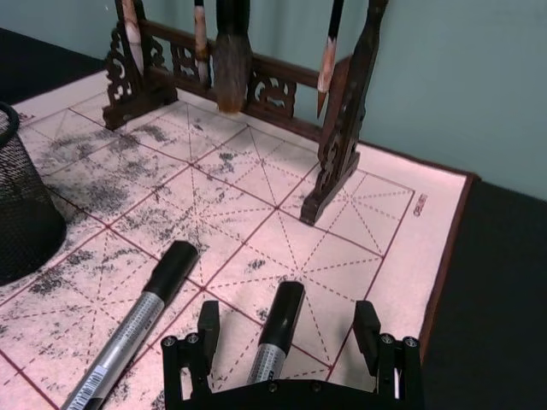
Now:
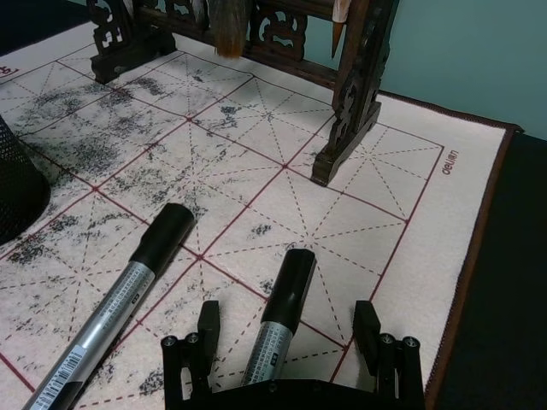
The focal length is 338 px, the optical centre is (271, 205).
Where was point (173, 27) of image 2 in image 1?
[179, 84]
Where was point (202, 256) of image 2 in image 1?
[204, 288]
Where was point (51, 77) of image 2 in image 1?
[64, 123]
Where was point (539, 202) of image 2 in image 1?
[495, 241]
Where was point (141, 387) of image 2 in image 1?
[153, 404]
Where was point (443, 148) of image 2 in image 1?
[414, 192]
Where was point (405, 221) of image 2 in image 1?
[381, 257]
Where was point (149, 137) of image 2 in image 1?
[155, 180]
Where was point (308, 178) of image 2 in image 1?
[297, 218]
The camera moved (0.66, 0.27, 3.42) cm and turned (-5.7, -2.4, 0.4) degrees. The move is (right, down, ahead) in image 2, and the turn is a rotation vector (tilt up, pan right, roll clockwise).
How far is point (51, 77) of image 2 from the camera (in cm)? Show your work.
Match in image 1: (64, 123)
Lens distortion: small
Without the rotation = (64, 123) rotated by (5.7, 2.4, -0.4) degrees = (77, 90)
Parallax in x = 77 - 51 = 26 px
Pixels from centre = 77 - 271 = -194 px
Depth = (focal length × move right - pixels from centre × move ahead) / parallax = (338 × 0.66 - (-194) × 3.42) / 26 = (223.08 - (-663.48)) / 26 = 886.56 / 26 = 34.1 cm
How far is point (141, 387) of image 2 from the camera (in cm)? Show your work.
Match in image 1: (153, 404)
Lens distortion: small
Without the rotation = (153, 404) rotated by (5.7, 2.4, -0.4) degrees = (175, 360)
Parallax in x = 175 - 141 = 34 px
Pixels from centre = 175 - 271 = -96 px
Depth = (focal length × move right - pixels from centre × move ahead) / parallax = (338 × 0.66 - (-96) × 3.42) / 34 = (223.08 - (-328.32)) / 34 = 551.4 / 34 = 16.2 cm
